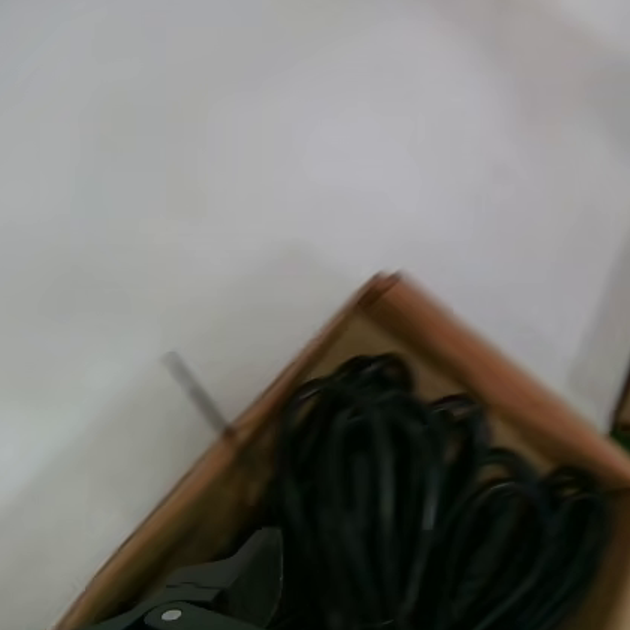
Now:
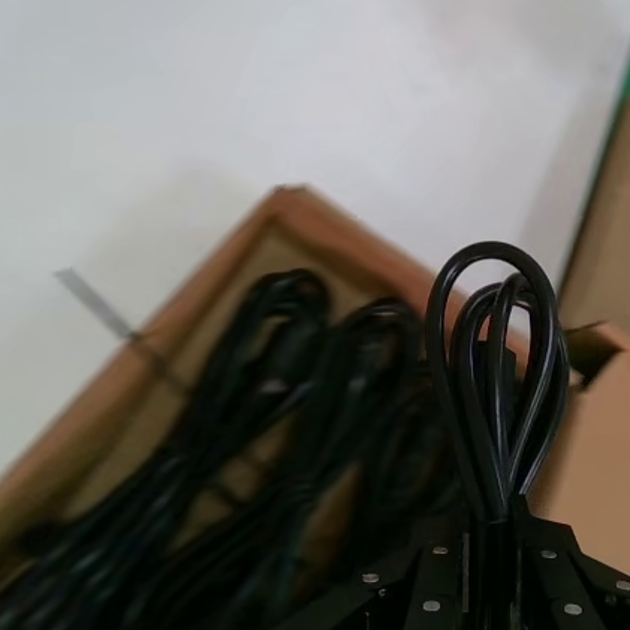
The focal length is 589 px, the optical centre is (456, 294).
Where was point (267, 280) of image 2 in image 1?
[354, 363]
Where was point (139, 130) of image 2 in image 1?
[244, 209]
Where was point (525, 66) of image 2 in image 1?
[600, 155]
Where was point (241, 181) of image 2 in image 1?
[333, 261]
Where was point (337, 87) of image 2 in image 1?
[425, 172]
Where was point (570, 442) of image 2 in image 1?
out of view
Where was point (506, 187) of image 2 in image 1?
[579, 274]
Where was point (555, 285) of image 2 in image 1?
[623, 374]
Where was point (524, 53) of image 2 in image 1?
[599, 142]
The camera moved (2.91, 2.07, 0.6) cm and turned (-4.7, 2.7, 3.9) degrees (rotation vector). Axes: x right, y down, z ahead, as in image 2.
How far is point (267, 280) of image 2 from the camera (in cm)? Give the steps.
Match in image 1: (354, 363)
Lens distortion: small
With the camera's turn undone = (354, 363) rotated by (4.7, -2.7, -3.9) degrees = (329, 323)
Shift in x = 329 - 267 = 62 px
Pixels from centre = 329 - 456 = -127 px
Depth = (focal length · move right - pixels from centre · move ahead) / shift = (589 · 2.91 - (-127) · 0.6) / 62 = (1713.99 - (-76.2)) / 62 = 1790.19 / 62 = 28.9 cm
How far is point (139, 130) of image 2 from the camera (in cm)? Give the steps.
Match in image 1: (244, 209)
Lens distortion: small
With the camera's turn undone = (244, 209) rotated by (4.7, -2.7, -3.9) degrees = (202, 173)
Shift in x = 202 - 139 = 63 px
Pixels from centre = 202 - 456 = -254 px
Depth = (focal length · move right - pixels from centre · move ahead) / shift = (589 · 2.91 - (-254) · 0.6) / 63 = (1713.99 - (-152.4)) / 63 = 1866.39 / 63 = 29.6 cm
